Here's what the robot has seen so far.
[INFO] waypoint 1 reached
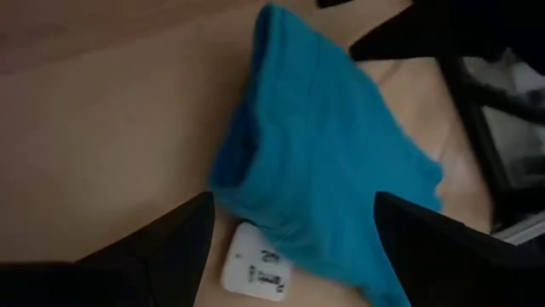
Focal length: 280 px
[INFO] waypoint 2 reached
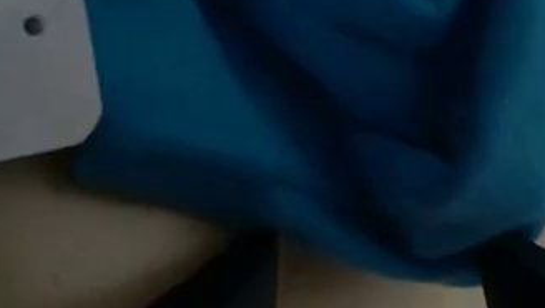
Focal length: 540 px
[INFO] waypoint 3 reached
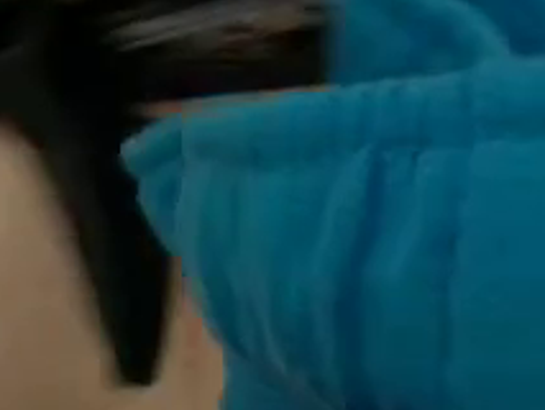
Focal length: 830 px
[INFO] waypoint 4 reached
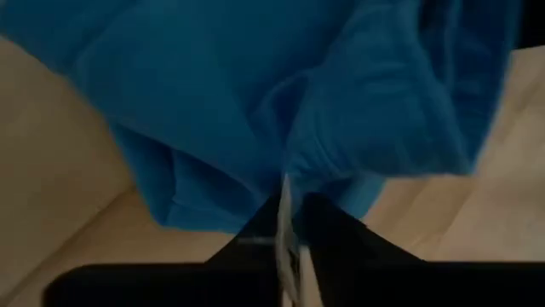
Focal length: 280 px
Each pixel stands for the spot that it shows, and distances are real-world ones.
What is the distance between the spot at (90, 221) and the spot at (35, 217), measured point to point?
1.9 centimetres
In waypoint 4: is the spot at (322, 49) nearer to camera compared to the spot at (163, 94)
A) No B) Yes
A)
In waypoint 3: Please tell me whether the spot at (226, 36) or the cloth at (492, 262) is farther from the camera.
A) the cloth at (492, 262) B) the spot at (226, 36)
B)
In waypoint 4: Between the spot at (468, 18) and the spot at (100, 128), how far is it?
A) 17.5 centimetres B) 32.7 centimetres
A)
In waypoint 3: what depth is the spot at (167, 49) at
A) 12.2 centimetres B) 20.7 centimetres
B)
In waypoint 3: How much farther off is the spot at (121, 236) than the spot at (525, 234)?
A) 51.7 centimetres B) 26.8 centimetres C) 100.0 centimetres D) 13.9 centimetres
D)
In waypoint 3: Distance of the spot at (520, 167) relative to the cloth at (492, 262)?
0.8 centimetres
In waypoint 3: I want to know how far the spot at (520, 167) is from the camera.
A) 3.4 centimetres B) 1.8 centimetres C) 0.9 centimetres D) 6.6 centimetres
D)
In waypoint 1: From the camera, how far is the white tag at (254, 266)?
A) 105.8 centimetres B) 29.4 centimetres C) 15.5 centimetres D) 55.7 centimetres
C)
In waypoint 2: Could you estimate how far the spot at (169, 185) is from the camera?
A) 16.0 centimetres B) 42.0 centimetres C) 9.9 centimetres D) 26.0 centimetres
C)
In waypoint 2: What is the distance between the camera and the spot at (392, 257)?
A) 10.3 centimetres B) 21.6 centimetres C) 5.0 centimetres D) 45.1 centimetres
A)
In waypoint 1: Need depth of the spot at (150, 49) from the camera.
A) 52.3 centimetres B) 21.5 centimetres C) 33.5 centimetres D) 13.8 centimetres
D)
